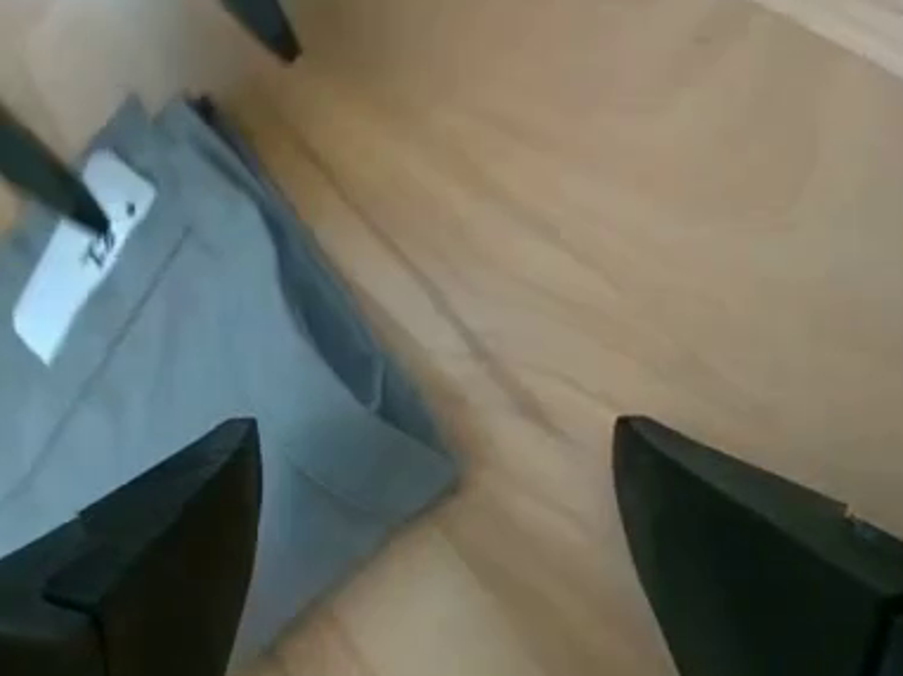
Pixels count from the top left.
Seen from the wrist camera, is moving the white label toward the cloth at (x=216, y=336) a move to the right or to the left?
Right.
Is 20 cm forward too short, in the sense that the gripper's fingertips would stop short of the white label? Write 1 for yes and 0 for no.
0
